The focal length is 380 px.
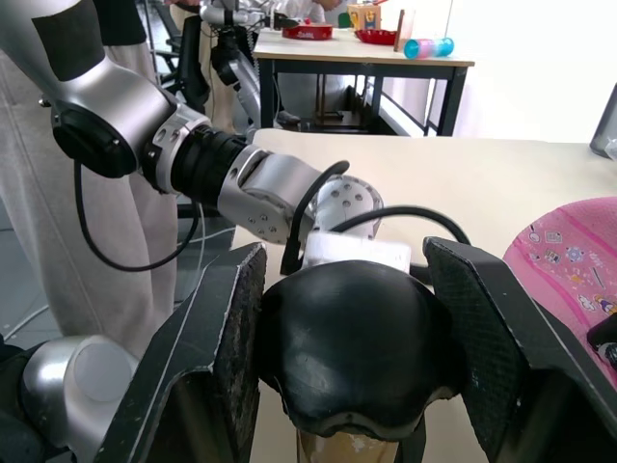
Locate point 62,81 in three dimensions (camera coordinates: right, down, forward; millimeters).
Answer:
(-167, -99, 249)

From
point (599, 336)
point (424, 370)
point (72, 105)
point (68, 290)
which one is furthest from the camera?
point (68, 290)

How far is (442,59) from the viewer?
1.304 m

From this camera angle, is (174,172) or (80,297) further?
(80,297)

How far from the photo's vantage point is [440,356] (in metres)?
0.072

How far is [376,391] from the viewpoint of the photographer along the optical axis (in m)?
0.065

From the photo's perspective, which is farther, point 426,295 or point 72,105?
point 72,105

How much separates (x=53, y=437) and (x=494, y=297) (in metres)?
0.378

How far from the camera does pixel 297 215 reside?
0.251 m

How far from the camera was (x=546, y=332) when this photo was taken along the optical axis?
5.9cm

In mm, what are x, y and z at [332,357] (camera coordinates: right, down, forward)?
(4, 23, 68)

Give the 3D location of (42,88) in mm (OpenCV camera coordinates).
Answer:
(-184, -96, 254)

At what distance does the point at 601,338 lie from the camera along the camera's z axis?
19.4cm

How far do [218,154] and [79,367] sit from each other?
0.232m

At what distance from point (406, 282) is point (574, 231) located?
21.9cm

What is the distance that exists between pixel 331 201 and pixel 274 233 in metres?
0.055

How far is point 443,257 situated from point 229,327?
0.049 metres

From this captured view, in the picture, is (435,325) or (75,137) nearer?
(435,325)

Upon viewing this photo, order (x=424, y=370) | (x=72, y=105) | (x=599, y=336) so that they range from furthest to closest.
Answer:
(x=72, y=105) > (x=599, y=336) > (x=424, y=370)

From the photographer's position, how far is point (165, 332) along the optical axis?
0.063m

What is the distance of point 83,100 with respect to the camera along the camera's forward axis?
0.252 meters

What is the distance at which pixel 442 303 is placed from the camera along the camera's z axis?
8.4 centimetres
